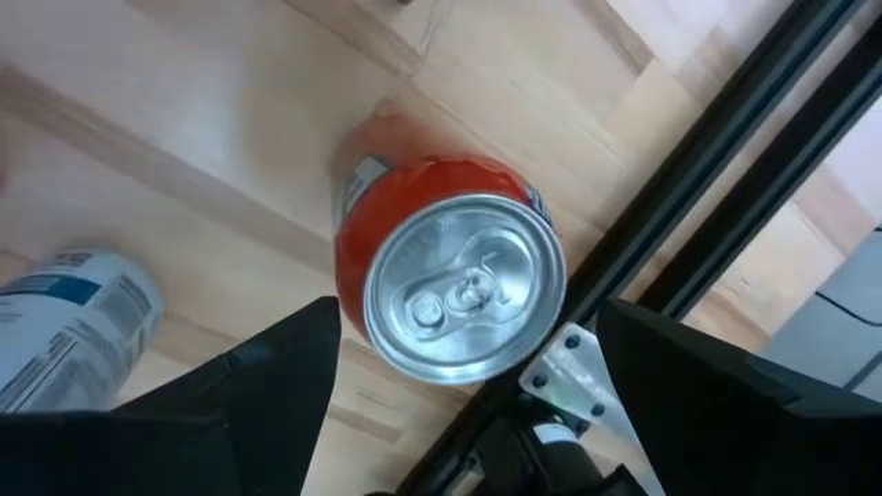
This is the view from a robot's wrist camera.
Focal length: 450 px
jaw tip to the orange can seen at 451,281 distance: 1.3 centimeters
